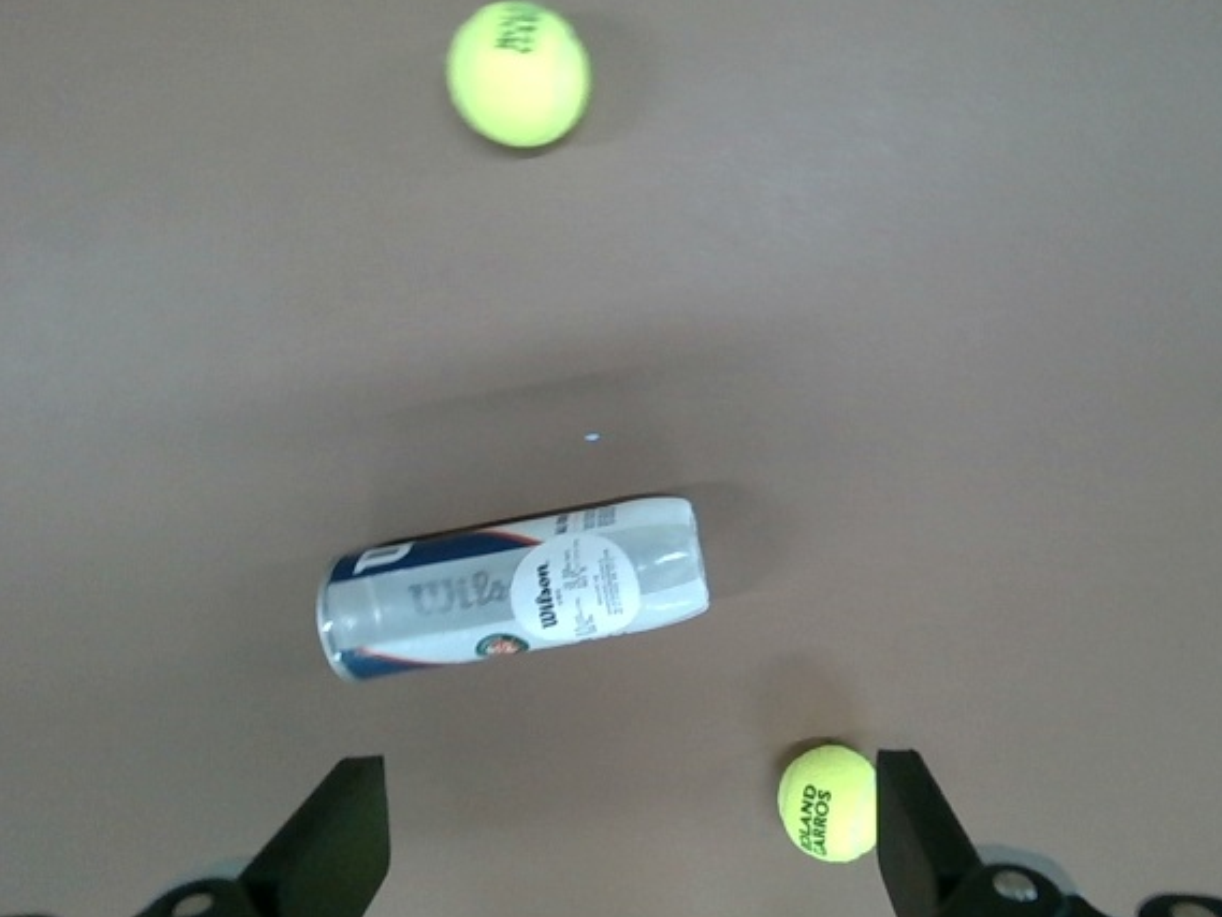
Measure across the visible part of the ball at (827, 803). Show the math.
Real size ≈ 7.0 cm
Edge pixels: (827, 744), (827, 862)
Size in pixels = 862 − 744 = 118 px
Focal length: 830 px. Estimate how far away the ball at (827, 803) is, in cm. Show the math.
Depth = focal length × real size ÷ size in pixels = 830 × 7.0 ÷ 118 = 49.2 cm
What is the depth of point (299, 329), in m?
0.484
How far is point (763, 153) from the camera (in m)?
0.465
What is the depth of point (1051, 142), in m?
0.465
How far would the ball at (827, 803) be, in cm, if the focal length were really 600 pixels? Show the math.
Depth = focal length × real size ÷ size in pixels = 600 × 7.0 ÷ 118 = 35.6 cm
